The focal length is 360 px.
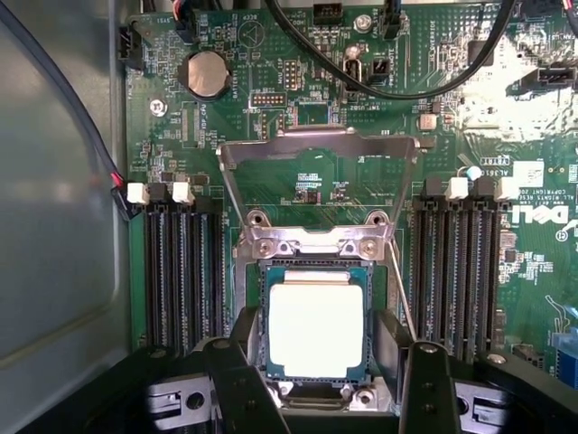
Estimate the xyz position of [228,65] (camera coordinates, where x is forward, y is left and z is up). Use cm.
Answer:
(16.1, 2.7, 7.1)

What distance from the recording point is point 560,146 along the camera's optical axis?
15.7 cm

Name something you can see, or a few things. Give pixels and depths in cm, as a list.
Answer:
- cpu (316,333): 16.2 cm

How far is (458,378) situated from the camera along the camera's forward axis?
0.095 m

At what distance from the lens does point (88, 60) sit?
0.145 meters

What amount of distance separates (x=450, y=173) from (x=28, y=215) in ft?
0.547

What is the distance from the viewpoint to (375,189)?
0.538 feet

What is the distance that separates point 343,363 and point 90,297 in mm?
115

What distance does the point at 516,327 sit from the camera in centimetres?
16.4

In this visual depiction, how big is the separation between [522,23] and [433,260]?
112 mm

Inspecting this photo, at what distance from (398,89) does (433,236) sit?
6.8 cm

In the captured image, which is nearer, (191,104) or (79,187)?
(79,187)

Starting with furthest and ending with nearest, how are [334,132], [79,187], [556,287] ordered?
[556,287], [79,187], [334,132]

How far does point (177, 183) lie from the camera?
15.1 cm

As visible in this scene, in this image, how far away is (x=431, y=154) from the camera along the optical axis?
16.1cm

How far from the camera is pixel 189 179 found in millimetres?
170

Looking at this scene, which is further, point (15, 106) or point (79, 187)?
point (79, 187)

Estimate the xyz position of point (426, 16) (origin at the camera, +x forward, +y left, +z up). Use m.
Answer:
(0.158, -0.062, 0.092)
